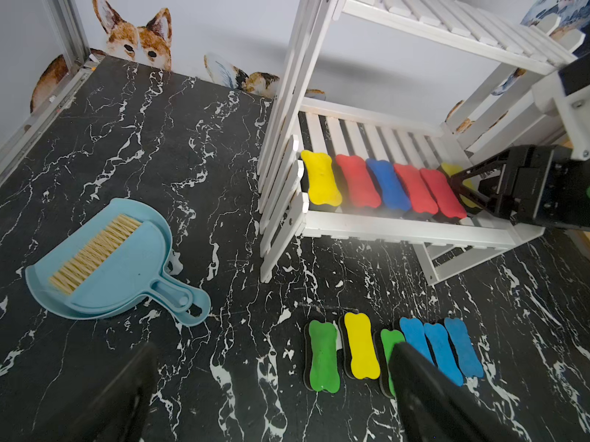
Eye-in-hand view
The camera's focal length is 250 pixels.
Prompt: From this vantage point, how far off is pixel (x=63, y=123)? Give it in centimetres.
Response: 36.7 centimetres

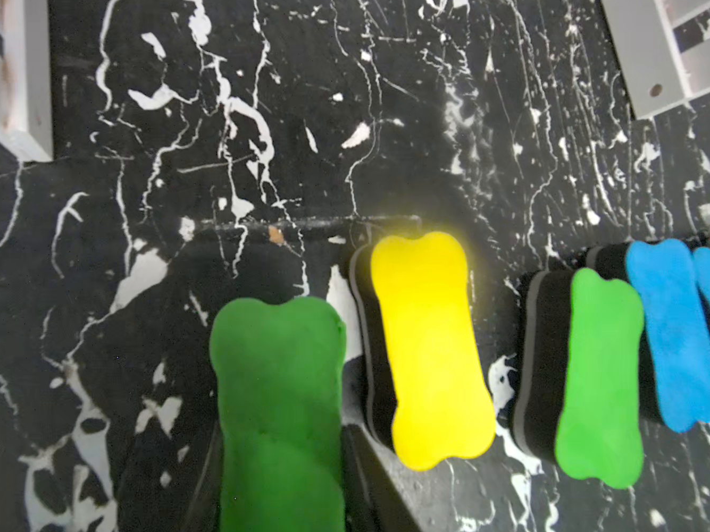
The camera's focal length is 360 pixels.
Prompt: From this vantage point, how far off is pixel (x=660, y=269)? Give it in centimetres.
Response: 17.8 centimetres

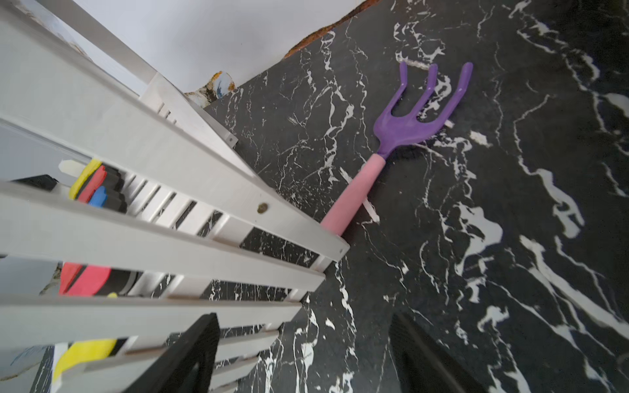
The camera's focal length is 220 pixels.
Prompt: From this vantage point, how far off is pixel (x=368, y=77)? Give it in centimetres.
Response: 30.6 centimetres

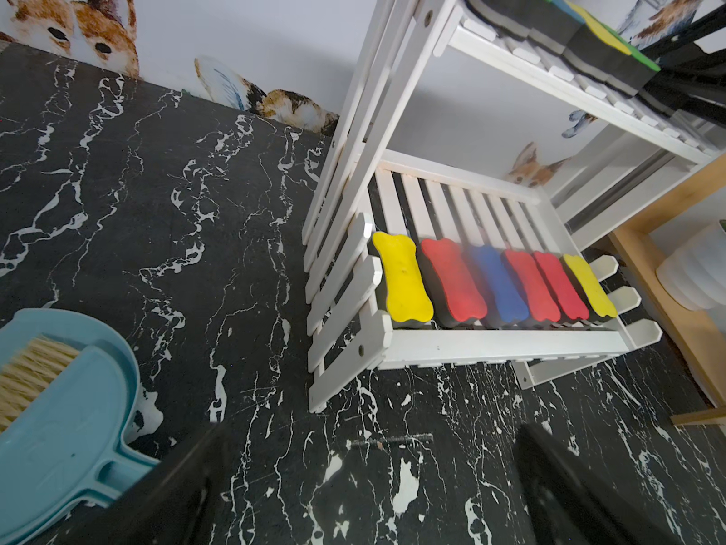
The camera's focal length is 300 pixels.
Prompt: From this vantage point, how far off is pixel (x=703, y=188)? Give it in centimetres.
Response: 55.9 centimetres

